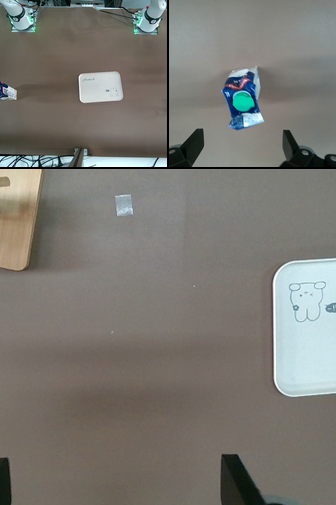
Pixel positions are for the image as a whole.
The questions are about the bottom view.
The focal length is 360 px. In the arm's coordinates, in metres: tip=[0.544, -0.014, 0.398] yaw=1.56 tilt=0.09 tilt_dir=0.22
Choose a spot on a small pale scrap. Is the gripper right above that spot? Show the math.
Small pale scrap: pixel (125, 206)
Where the gripper would land: (128, 323)
Error right in the picture: about 0.001 m
Error up in the picture: about 0.176 m
Picture right, in the arm's axes = (cos(yaw), sin(yaw)) = (cos(1.56), sin(1.56)) = (0.011, 1.000)
Picture up, in the arm's axes = (-sin(yaw), cos(yaw)) = (-1.000, 0.011)
Move = error right * picture right + error up * picture up = 0.001 * (0.011, 1.000) + 0.176 * (-1.000, 0.011) = (-0.176, 0.003) m
Target = tip + move = (0.544, -0.014) + (-0.176, 0.003) = (0.368, -0.011) m
Length of the move = sqrt((-0.176)^2 + 0.003^2) = 0.176 m
Lined up (within 0.02 m)? 0.176 >= 0.02, so no
